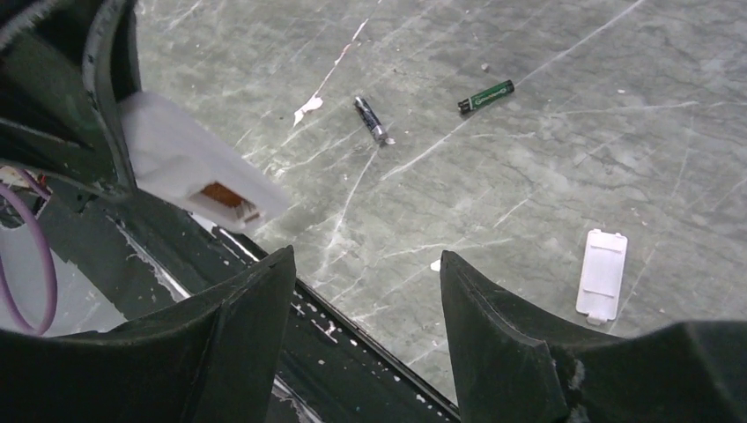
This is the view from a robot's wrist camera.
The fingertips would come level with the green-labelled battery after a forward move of 17 cm.
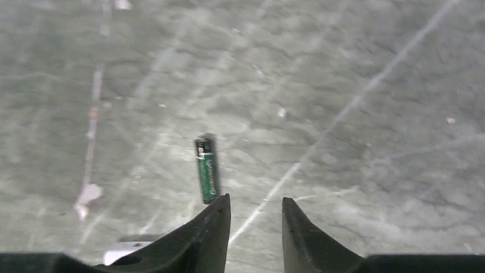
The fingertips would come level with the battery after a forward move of 6 cm.
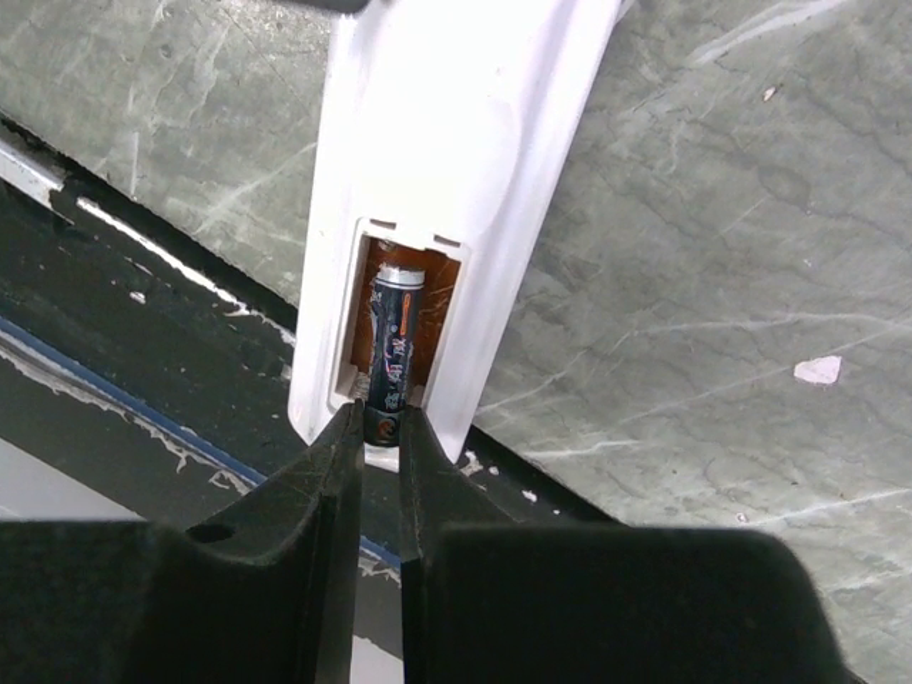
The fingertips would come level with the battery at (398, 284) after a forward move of 1 cm.
